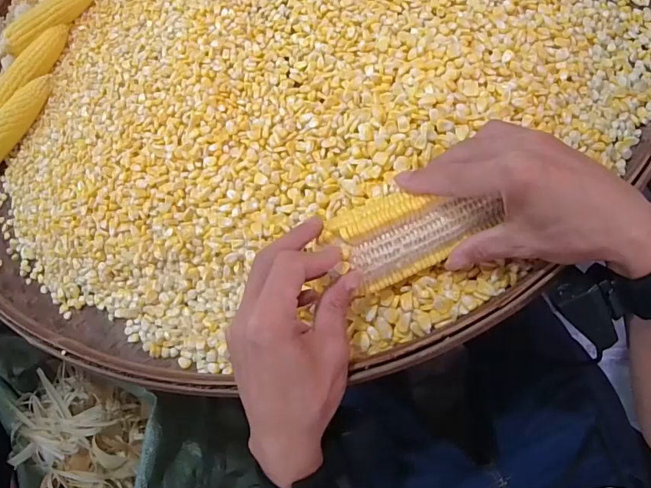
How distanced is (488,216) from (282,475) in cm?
23.3

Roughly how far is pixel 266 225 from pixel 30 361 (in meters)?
0.66

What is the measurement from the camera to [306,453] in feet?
0.95

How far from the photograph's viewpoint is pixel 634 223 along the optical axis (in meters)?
0.24

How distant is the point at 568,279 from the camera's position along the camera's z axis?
291 millimetres

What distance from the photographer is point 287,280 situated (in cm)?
29.6

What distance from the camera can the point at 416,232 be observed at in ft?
1.11

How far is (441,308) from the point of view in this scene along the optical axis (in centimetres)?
35.0

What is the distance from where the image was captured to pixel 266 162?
0.45 m

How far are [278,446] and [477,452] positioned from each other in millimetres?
316

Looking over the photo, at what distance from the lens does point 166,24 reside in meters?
0.55

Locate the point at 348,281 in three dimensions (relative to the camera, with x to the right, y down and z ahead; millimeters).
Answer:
(16, 27, 342)

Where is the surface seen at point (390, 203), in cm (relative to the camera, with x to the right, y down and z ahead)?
(4.7, -2.9, 34.0)

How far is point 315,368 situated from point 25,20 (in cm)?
69.2

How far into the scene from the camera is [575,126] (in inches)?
14.52

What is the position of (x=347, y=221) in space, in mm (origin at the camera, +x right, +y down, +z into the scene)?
(16, -17, 347)
